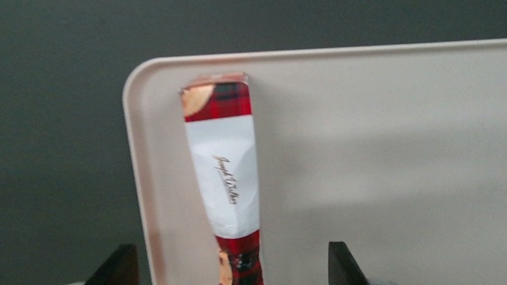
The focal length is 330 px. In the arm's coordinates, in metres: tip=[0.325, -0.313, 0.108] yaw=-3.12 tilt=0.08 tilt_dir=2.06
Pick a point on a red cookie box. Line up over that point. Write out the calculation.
Red cookie box: at (232, 212)
Spot straight below the gripper: (232, 209)
Gap right in the picture: about 0.000 m
Gap up in the picture: about -0.002 m
Picture right, in the arm's axes = (cos(yaw), sin(yaw)) = (cos(-3.12), sin(-3.12)) = (-1.000, -0.022)
Picture up, in the arm's axes = (-sin(yaw), cos(yaw)) = (0.022, -1.000)
Move = gap right * picture right + gap up * picture up = 0.000 * (-1.000, -0.022) + (-0.002) * (0.022, -1.000) = (0.000, 0.002) m
Goal = tip + move = (0.325, -0.313) + (0.000, 0.002) = (0.325, -0.311) m
Distance to move = sqrt(0.000^2 + 0.002^2) = 0.002 m
Lined up to begin with (within 0.02 m)? 0.002 < 0.02, so yes
